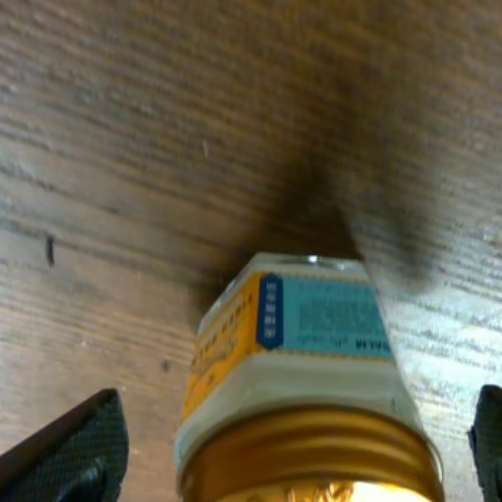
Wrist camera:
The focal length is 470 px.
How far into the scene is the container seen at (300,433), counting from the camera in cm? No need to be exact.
6
